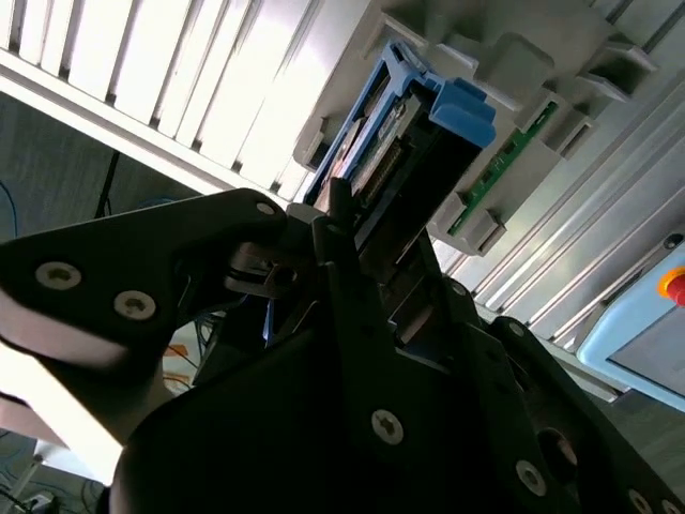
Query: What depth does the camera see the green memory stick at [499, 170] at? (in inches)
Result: From where the picture was taken, the green memory stick at [499, 170] is about 13.9 inches away.
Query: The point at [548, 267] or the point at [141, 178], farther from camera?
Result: Measured from the camera, the farther of the point at [548, 267] and the point at [141, 178] is the point at [141, 178].
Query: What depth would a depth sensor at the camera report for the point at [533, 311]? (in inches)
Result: Judging by eye, the point at [533, 311] is 18.3 inches from the camera.
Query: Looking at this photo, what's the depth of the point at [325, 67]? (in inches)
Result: In camera coordinates, the point at [325, 67] has a depth of 13.5 inches.
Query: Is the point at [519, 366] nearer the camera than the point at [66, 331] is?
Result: no
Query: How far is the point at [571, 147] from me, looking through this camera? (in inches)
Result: The point at [571, 147] has a depth from the camera of 13.4 inches.
